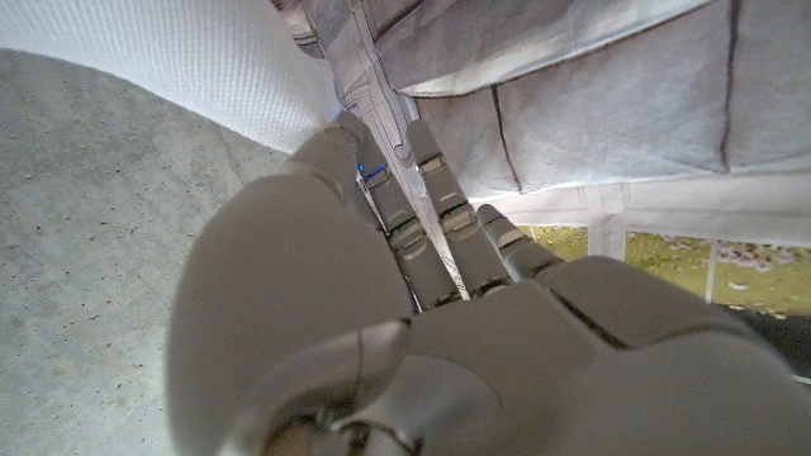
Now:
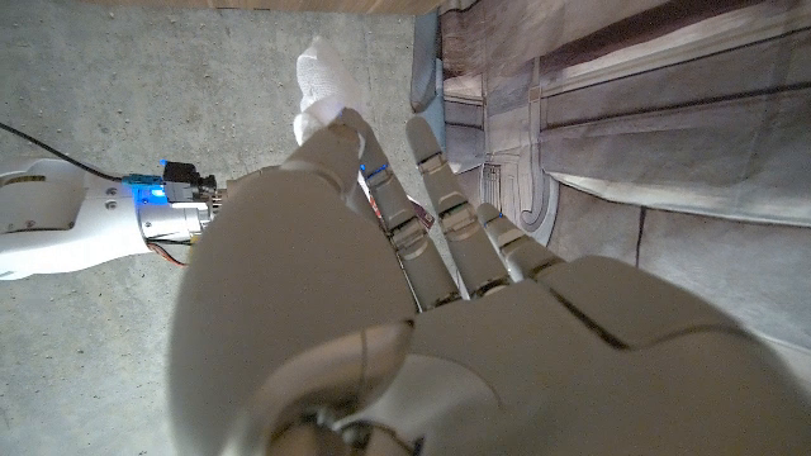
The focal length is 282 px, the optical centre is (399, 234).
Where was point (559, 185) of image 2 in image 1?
[415, 100]
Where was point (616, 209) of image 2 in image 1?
[471, 101]
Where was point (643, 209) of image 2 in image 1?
[493, 88]
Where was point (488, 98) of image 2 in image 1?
[317, 27]
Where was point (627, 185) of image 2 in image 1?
[472, 67]
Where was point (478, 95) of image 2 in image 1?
[308, 30]
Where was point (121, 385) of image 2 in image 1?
out of view
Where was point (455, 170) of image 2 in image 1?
hidden
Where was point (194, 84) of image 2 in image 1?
out of view
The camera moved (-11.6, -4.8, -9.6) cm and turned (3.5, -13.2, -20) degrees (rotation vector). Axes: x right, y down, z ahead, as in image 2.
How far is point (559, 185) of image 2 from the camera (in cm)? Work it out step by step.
Match in image 1: (415, 100)
Lens distortion: small, but non-square pixels can throw off triangulation
Estimated depth: about 54.3 cm
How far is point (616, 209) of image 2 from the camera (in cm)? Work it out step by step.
Match in image 1: (471, 101)
Lens distortion: small, but non-square pixels can throw off triangulation
Estimated depth: about 44.4 cm
